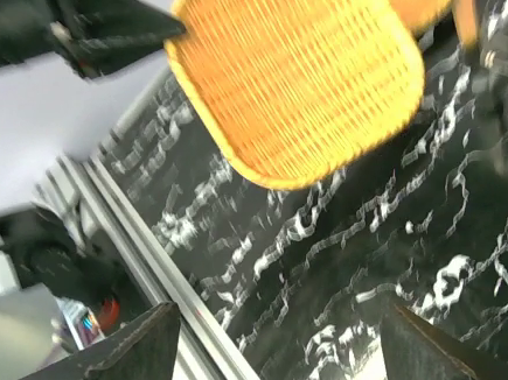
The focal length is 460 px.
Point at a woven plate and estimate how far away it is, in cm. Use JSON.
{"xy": [298, 65], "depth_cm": 40.1}
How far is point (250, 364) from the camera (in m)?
0.44
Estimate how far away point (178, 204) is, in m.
0.57
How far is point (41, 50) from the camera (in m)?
0.36
